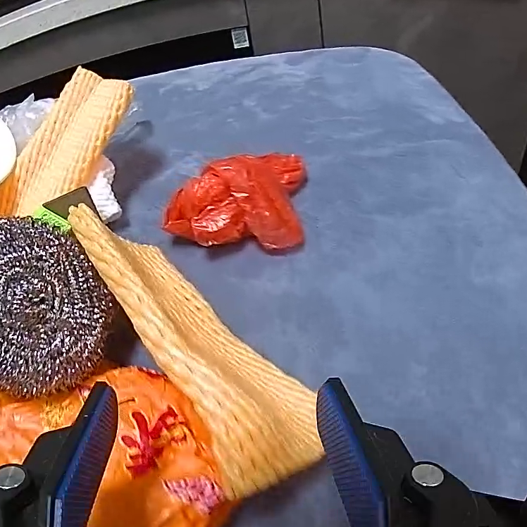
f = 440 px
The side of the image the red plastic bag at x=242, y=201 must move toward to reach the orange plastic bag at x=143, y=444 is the left.
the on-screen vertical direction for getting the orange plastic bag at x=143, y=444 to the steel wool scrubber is up
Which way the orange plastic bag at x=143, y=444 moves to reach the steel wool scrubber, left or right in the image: left.
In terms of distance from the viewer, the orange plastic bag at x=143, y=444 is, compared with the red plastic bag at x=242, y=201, closer.
